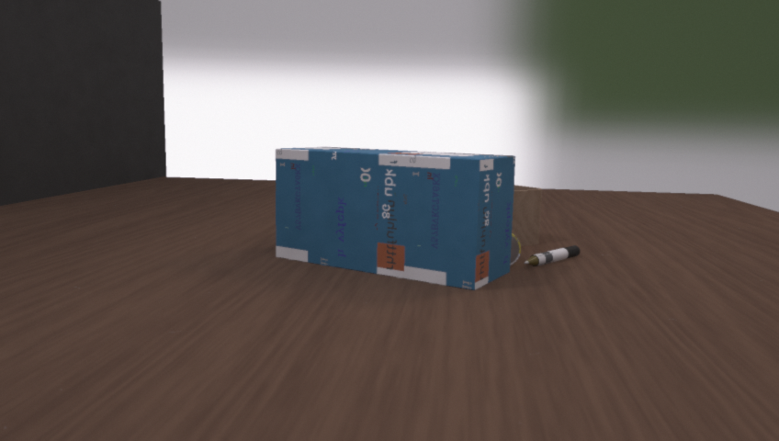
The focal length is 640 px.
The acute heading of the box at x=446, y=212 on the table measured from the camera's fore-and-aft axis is 59 degrees.
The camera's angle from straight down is 81 degrees.
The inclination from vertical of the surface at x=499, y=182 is 0 degrees.
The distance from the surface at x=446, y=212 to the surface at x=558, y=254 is 161 mm.
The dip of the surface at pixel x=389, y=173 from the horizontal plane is 90 degrees.
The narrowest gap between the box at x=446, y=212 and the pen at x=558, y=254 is 23 mm.
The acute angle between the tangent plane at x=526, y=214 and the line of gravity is 0 degrees.
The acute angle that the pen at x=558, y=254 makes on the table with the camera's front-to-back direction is 46 degrees.
